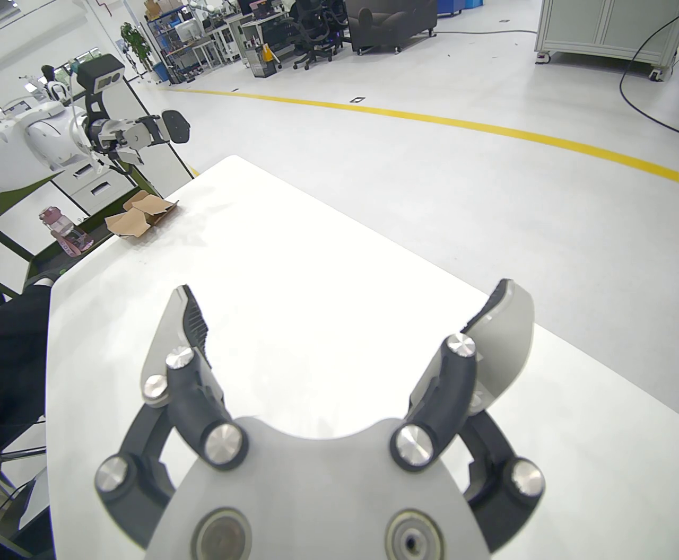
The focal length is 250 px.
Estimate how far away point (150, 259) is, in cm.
52.8
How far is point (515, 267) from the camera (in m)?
0.973
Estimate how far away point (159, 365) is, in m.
0.081
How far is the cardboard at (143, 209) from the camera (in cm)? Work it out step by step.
Actual size: about 12.5 cm
Edges: (116, 234), (159, 197)
Size in pixels = sqrt((159 - 116)^2 + (234 - 197)^2) = 57 px
Depth = focal length * actual size / size in pixels = 250 * 12.5 / 57 = 54.8 cm
